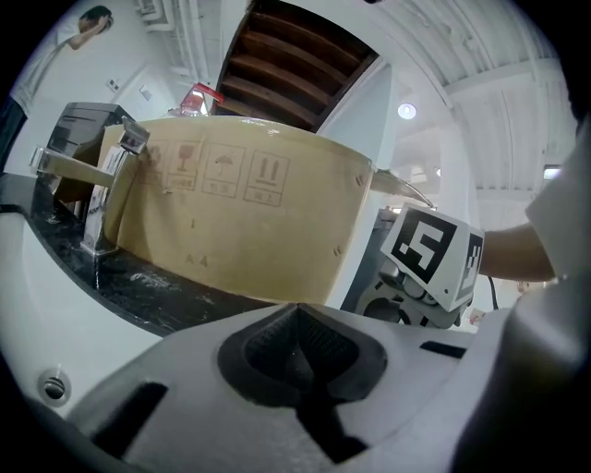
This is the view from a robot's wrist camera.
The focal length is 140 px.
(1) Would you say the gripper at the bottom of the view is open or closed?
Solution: It looks closed
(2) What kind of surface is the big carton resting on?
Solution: A black, stone-like countertop
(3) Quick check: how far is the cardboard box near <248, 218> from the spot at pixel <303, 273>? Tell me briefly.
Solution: Approximately 0.128 m.
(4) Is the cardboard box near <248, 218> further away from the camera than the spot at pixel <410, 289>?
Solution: yes
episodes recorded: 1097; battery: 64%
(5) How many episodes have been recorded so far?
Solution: 1097 episodes
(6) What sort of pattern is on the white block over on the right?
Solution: Black-and-white square marker pattern
